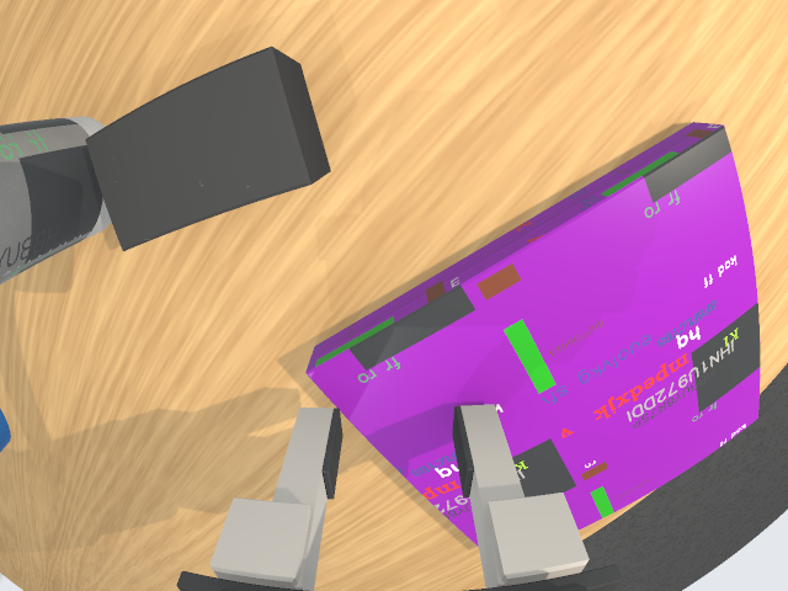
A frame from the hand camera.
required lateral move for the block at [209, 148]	Left
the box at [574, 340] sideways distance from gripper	Right by 70 mm
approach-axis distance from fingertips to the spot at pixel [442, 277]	18 mm
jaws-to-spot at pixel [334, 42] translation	Left by 23 mm, up by 144 mm, forward by 24 mm
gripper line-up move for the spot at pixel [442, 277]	Right by 17 mm, up by 55 mm
